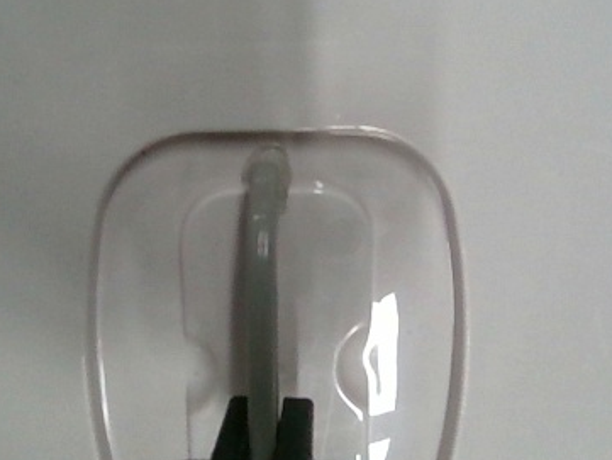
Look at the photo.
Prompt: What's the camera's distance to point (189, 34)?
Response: 17.8 centimeters.

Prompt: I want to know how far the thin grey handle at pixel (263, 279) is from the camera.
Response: 17.2 centimeters.

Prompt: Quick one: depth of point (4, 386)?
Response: 18.7 centimeters.

